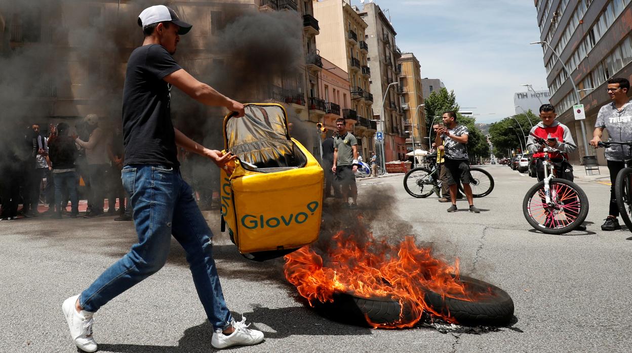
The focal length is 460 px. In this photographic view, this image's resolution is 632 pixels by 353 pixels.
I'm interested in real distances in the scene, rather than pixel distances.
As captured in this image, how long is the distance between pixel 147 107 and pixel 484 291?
6.71ft

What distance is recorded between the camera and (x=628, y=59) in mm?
21953

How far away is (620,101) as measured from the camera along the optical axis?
5160 millimetres

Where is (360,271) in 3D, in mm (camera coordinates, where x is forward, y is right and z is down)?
(2797, 271, 576)

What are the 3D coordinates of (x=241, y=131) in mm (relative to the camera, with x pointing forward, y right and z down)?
(3369, -539, -326)

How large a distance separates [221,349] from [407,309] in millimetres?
959

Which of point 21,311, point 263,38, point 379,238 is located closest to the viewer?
point 21,311

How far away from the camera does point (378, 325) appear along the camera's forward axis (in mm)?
2426

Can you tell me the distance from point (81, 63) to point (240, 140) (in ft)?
12.8

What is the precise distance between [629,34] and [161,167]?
25.3 meters

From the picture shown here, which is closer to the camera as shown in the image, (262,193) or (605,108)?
(262,193)

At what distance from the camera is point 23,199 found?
8.39 m

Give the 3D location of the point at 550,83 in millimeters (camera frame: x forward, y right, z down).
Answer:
(49344, 24995, -9895)

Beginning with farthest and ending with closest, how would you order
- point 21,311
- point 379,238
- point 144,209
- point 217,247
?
point 217,247 > point 379,238 > point 21,311 > point 144,209

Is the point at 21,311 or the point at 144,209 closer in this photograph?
the point at 144,209

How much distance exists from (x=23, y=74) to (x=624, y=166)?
791 cm

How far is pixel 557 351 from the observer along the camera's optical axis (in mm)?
2102

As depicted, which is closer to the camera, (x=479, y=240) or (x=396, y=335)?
(x=396, y=335)

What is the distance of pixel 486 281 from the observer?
3223 millimetres

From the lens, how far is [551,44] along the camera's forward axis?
43625mm

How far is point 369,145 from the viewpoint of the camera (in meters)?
51.4

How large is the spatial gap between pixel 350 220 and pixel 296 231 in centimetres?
150

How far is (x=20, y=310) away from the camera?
284cm
